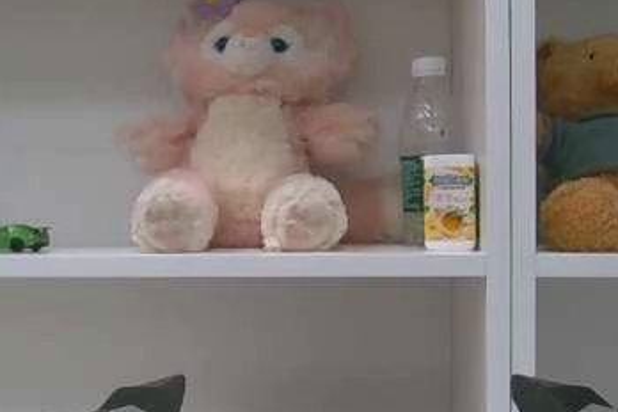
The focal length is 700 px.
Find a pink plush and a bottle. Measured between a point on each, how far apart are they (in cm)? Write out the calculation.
Pink plush: pixel (258, 66), depth ≈ 66.6 cm
Bottle: pixel (423, 134), depth ≈ 65.3 cm
Gap across the image ≈ 16.9 cm
Depth gap = 66.6 - 65.3 = 1.3 cm
Straight-line distance = √(gap across the image² + depth gap²) = √(16.9² + 1.3²) = 16.9 cm
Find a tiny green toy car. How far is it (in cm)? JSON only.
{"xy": [13, 237], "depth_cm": 61.0}
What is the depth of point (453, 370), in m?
0.767
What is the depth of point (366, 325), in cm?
78.8
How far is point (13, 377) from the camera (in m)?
0.820
